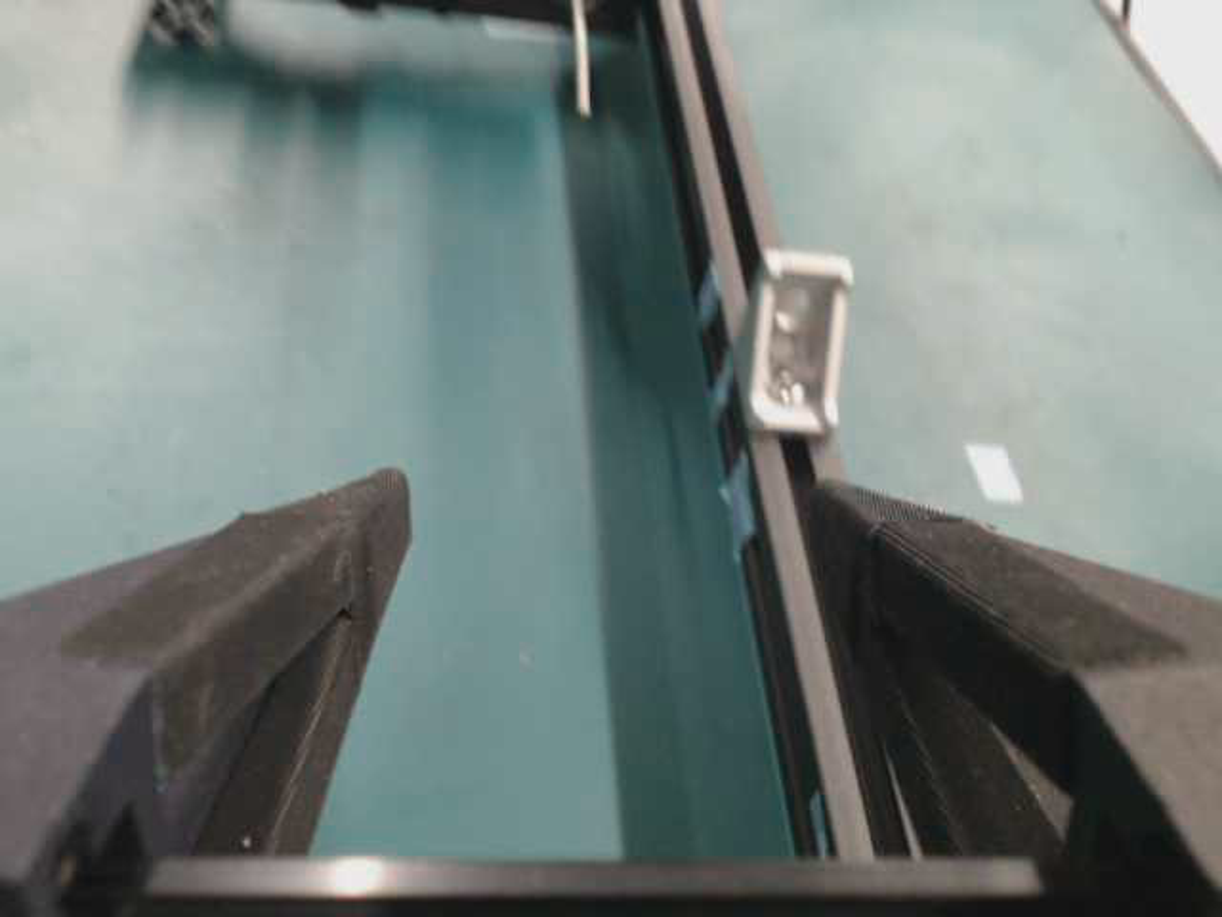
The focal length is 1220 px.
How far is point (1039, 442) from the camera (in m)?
0.321
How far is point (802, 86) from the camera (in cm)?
42.5
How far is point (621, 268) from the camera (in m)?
0.344
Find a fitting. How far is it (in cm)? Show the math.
Pixel: (797, 344)
Opposite edges: (782, 430), (801, 254)
Apparent size = √((801 - 782)² + (430 - 254)²) = 177 px
Real size ≈ 3.8 cm
Distance from the camera = focal length · real size / apparent size = 1220 · 3.8 / 177 = 26.2 cm
